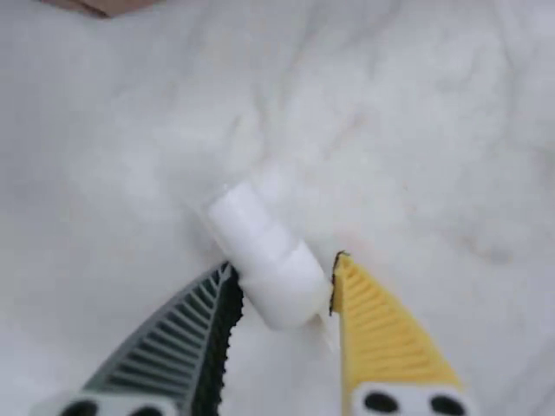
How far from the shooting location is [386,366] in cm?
8.5

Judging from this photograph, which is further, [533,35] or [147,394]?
[533,35]

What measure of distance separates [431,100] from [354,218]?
0.045m

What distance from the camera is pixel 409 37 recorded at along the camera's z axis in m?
0.120

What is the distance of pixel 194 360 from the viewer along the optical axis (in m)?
0.086

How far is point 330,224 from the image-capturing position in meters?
0.132

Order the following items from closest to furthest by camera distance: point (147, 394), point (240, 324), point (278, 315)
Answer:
point (147, 394)
point (278, 315)
point (240, 324)

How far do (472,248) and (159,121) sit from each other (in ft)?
0.370

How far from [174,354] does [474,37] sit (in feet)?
0.407

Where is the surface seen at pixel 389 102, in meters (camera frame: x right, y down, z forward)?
(0.035, -0.034, 0.124)

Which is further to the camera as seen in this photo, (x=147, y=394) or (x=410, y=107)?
(x=410, y=107)

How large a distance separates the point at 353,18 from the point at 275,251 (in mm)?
74

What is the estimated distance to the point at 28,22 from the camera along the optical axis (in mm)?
115

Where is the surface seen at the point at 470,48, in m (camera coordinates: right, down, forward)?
(0.059, -0.050, 0.122)

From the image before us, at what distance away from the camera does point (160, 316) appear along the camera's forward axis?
98mm

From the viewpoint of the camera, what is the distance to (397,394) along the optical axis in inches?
2.97

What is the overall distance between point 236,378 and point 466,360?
8.5cm

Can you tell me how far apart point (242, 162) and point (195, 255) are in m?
0.036

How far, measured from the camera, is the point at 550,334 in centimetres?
14.4

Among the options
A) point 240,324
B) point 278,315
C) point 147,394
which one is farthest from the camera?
point 240,324

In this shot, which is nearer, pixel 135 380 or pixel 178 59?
pixel 135 380

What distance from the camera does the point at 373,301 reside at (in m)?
0.105

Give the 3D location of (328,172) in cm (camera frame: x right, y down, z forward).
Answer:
(1.6, -1.2, 12.8)
